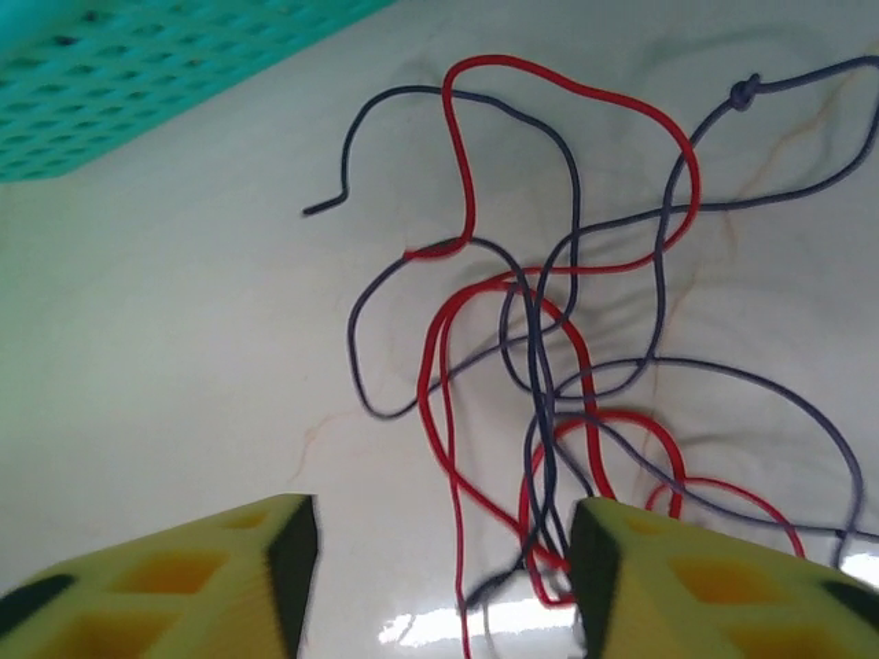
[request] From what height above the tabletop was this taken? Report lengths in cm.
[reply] 15.1 centimetres
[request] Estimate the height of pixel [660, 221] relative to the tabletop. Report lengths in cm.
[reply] 0.0 centimetres
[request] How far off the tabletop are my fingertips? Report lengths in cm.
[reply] 6.6 centimetres
